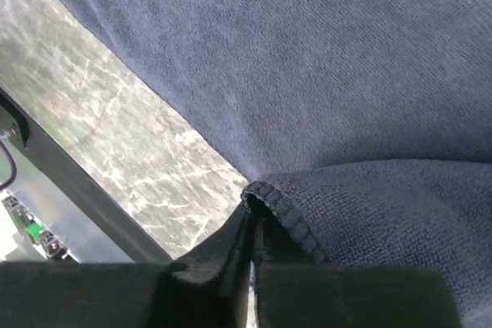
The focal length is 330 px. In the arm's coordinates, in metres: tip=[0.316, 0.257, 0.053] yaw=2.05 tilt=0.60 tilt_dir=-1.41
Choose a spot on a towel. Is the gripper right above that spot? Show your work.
Towel: at (281, 213)
Going straight down, the gripper lands at: (289, 169)
Gap right in the picture ≈ 0.026 m, after correcting for the viewing angle (in raw pixels, the point is left of the landing spot)
Gap up in the picture ≈ 0.031 m, after correcting for the viewing angle (in raw pixels, the point is below the landing spot)
Picture right, in the arm's axes = (cos(yaw), sin(yaw)) = (cos(2.05), sin(2.05)) = (-0.461, 0.887)
Picture up, in the arm's axes = (-sin(yaw), cos(yaw)) = (-0.887, -0.461)
Move = gap right × picture right + gap up × picture up = 0.026 × (-0.461, 0.887) + 0.031 × (-0.887, -0.461) = (-0.039, 0.009) m
Goal = tip + move = (0.316, 0.257) + (-0.039, 0.009) = (0.277, 0.266) m
Length of the move = √((-0.039)² + 0.009²) = 0.040 m
Lined up (within 0.02 m)? 0.040 ≥ 0.02, so no
